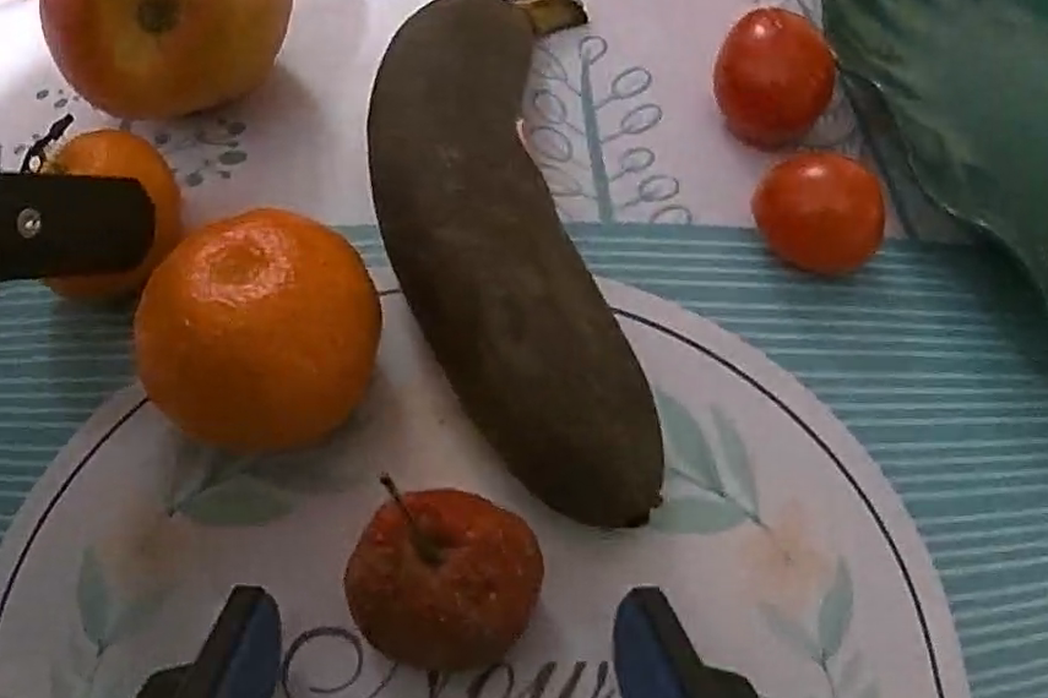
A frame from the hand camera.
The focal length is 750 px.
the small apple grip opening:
3.0cm
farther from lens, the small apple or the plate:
the plate
